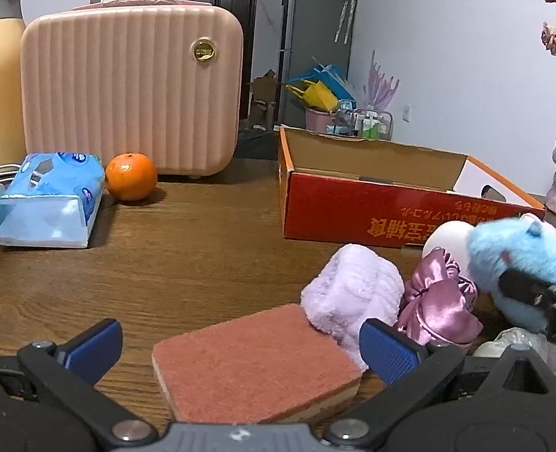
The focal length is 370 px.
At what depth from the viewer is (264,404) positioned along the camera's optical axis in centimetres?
16.2

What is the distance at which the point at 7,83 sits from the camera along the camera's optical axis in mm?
399

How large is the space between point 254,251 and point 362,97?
2470mm

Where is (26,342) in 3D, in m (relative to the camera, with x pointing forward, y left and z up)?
(0.200, 0.168, -0.079)

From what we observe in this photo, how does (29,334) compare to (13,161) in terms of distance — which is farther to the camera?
(13,161)

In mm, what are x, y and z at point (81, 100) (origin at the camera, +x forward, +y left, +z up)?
(410, 248, 163)

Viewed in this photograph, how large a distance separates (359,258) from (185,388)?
0.473 ft

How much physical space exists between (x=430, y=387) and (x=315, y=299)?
0.466ft

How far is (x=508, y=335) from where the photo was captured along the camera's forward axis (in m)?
0.201

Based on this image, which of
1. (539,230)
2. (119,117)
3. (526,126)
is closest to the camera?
(539,230)

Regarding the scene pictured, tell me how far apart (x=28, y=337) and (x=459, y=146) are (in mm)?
1532

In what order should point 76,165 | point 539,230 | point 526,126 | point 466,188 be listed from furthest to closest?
point 526,126 → point 466,188 → point 76,165 → point 539,230

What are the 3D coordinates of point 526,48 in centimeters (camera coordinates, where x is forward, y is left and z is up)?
(90.7, -82.4, 56.9)

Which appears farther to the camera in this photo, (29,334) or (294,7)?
(294,7)

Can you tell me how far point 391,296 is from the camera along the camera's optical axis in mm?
234

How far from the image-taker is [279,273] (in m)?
0.322

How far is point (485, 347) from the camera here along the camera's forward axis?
210 mm

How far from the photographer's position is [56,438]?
0.155 ft

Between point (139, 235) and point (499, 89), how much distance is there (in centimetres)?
128.8

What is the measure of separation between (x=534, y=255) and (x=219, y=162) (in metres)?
0.386

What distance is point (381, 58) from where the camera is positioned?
2.171 metres

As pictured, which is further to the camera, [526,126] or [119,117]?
[526,126]

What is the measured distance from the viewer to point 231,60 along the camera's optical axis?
423 millimetres
